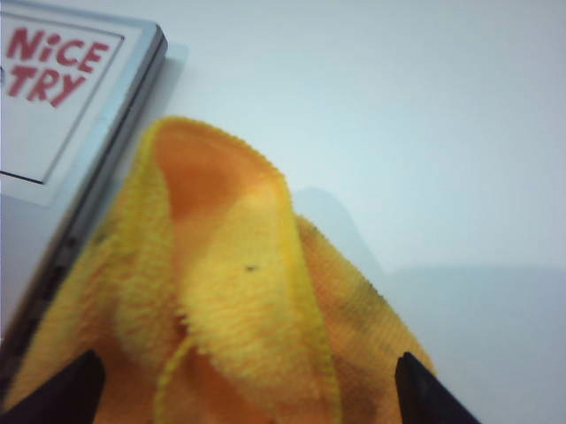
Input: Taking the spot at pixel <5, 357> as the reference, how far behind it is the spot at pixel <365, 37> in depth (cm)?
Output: 6.0 cm
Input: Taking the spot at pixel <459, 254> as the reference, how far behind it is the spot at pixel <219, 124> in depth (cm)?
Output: 3.0 cm
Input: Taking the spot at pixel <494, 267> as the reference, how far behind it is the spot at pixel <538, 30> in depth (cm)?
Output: 4.0 cm
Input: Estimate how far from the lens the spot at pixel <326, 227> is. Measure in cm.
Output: 16.8 cm
